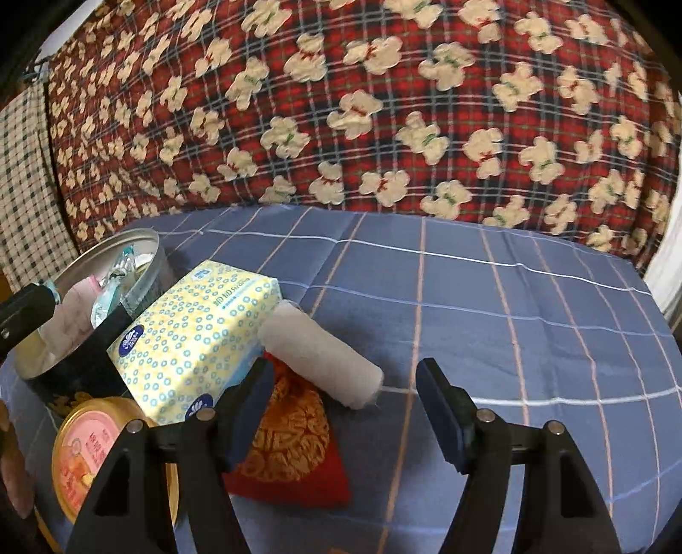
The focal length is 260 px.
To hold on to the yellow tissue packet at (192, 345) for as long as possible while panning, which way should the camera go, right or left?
left
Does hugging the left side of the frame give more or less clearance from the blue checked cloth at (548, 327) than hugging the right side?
more
